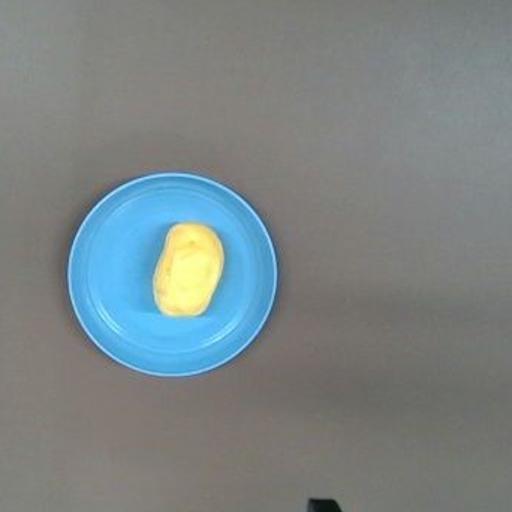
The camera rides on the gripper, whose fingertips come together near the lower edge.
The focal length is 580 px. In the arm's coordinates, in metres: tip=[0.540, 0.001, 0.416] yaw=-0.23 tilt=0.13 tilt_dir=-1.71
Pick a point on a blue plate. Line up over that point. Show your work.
Blue plate: at (119, 244)
Spot straight below the gripper: (159, 267)
Gap right in the picture: about -0.038 m
Gap up in the picture: about 0.017 m
Picture right, in the arm's axes = (cos(yaw), sin(yaw)) = (cos(-0.23), sin(-0.23)) = (0.974, -0.228)
Picture up, in the arm's axes = (-sin(yaw), cos(yaw)) = (0.228, 0.974)
Move = gap right * picture right + gap up * picture up = -0.038 * (0.974, -0.228) + 0.017 * (0.228, 0.974) = (-0.033, 0.025) m
Goal = tip + move = (0.540, 0.001) + (-0.033, 0.025) = (0.507, 0.026) m
Distance to move = sqrt((-0.033)^2 + 0.025^2) = 0.041 m
Lined up to begin with (within 0.02 m)? 0.041 >= 0.02, so no
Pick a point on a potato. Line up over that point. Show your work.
Potato: at (187, 271)
Spot straight below the gripper: (159, 267)
Gap right in the picture: about 0.026 m
Gap up in the picture: about -0.001 m
Picture right, in the arm's axes = (cos(yaw), sin(yaw)) = (cos(-0.23), sin(-0.23)) = (0.974, -0.228)
Picture up, in the arm's axes = (-sin(yaw), cos(yaw)) = (0.228, 0.974)
Move = gap right * picture right + gap up * picture up = 0.026 * (0.974, -0.228) + (-0.001) * (0.228, 0.974) = (0.025, -0.007) m
Goal = tip + move = (0.540, 0.001) + (0.025, -0.007) = (0.565, -0.006) m
Distance to move = sqrt(0.025^2 + (-0.007)^2) = 0.026 m
Lined up to begin with (within 0.02 m)? 0.026 >= 0.02, so no
